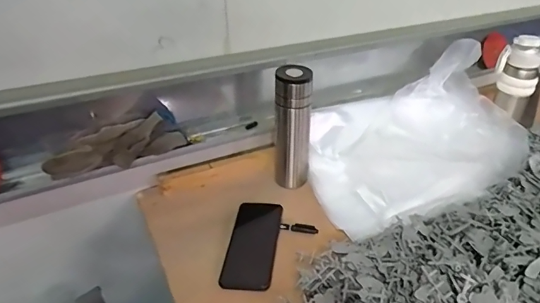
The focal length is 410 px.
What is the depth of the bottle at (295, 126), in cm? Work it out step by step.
Edge pixels: (293, 64), (293, 189)
Physical span ≈ 23.1 cm
Span in the image = 189 - 64 = 125 px
Depth = focal length · physical span / span in the image = 410 · 23.1 / 125 = 75.8 cm
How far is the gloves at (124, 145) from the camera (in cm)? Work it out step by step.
Edge pixels: (44, 172), (176, 129)
Physical span ≈ 22.9 cm
Span in the image = √((176 - 44)² + (172 - 129)²) = 139 px
Depth = focal length · physical span / span in the image = 410 · 22.9 / 139 = 67.5 cm
